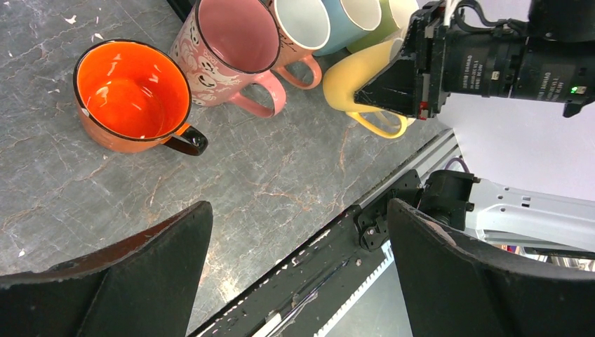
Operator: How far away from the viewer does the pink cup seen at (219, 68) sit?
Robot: 27.7 cm
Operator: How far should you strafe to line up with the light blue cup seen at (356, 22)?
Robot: Right: 8.1 cm
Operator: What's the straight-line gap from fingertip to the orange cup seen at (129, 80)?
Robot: 25.2 cm
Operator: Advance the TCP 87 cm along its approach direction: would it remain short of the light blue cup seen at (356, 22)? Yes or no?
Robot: No
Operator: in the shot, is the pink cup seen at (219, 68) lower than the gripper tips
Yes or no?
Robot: No
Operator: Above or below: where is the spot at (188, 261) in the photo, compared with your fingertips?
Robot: Below
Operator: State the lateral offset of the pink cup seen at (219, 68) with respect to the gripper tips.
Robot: Left: 7.2 cm
